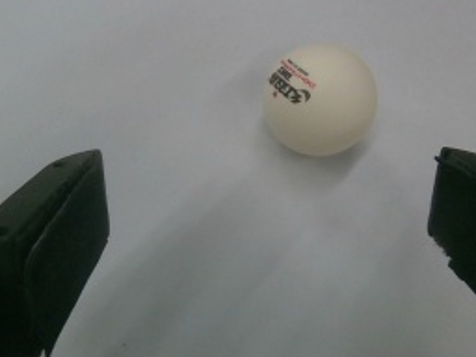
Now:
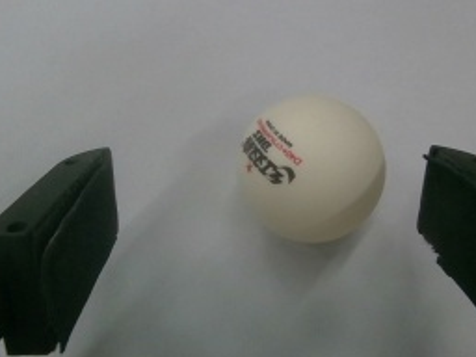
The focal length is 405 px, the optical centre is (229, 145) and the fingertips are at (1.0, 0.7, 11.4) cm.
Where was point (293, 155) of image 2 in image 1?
[309, 81]
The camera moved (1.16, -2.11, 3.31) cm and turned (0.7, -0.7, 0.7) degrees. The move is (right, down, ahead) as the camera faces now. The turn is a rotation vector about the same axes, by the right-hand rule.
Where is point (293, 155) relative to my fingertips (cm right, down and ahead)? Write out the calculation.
In image 1: (309, 81)
Lens distortion: small
Corrected for the turn = (309, 81) rotated by (-0.7, 0.7, -0.7) degrees = (313, 85)
Disparity in y = 85 - 155 = -70 px
Pixels from centre = 85 - 145 = -60 px
Depth = (focal length * move down - pixels from centre * move ahead) / disparity = (405 * (-2.11) - (-60) * 3.31) / (-70) = (-854.55 - (-198.6)) / (-70) = -655.95 / (-70) = 9.4 cm
Right of the camera = (x - centre x) * depth / focal length = (293 - 229) * 9.4 / 405 = 1.5 cm
Down from the camera = (y - centre y) * depth / focal length = (155 - 145) * 9.4 / 405 = 0.2 cm
Offset = (right, down, depth) - fingertips = (1.5, 0.2, 9.4) - (1.0, 0.7, 11.4) = (0.5, -0.5, -2.0) cm
If I closed now, would that point be between the fingertips? maybe
